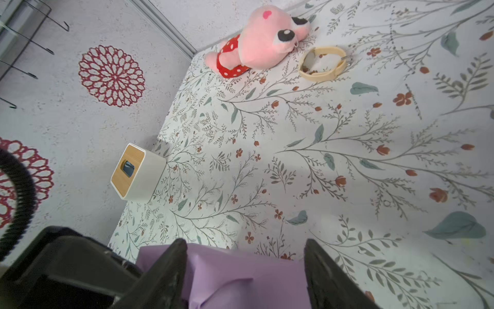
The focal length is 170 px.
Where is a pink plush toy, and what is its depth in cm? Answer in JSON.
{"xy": [273, 31], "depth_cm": 28.1}
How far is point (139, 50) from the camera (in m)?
0.587
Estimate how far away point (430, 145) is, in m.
0.168
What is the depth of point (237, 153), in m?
0.324
